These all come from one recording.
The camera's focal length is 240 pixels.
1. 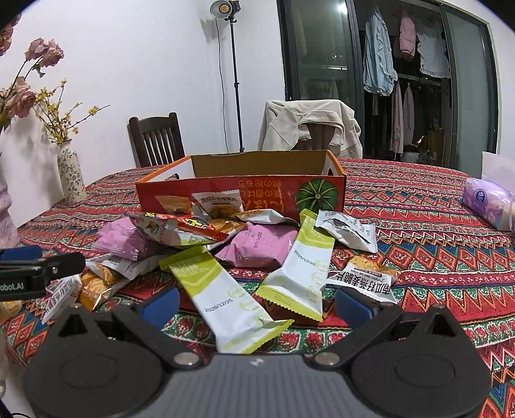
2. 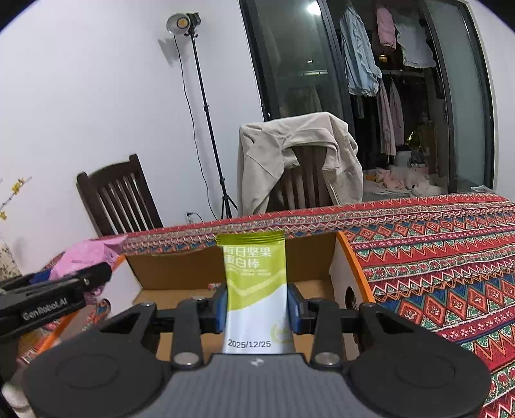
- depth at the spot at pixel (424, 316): 20.5cm
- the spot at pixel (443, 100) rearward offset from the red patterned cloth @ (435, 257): 184.0cm
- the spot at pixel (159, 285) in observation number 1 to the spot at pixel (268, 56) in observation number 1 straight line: 202.4cm
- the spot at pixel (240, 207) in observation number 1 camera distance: 30.2cm
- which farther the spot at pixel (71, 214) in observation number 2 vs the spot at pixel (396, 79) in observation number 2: the spot at pixel (396, 79) in observation number 2
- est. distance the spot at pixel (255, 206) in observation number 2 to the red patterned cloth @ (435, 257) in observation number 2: 82.1cm
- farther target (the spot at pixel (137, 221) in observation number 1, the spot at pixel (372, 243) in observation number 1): the spot at pixel (372, 243) in observation number 1
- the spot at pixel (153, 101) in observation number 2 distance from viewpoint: 117.2cm
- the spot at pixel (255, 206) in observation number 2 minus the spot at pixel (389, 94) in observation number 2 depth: -121.4cm
